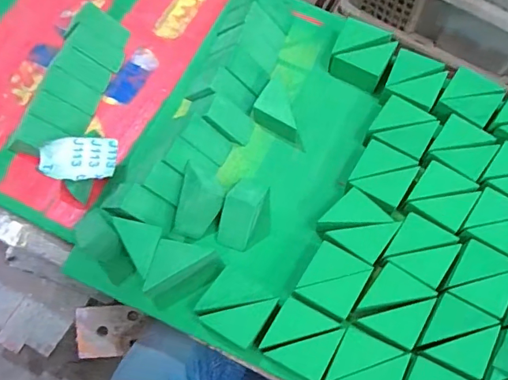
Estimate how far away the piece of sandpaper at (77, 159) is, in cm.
45.5
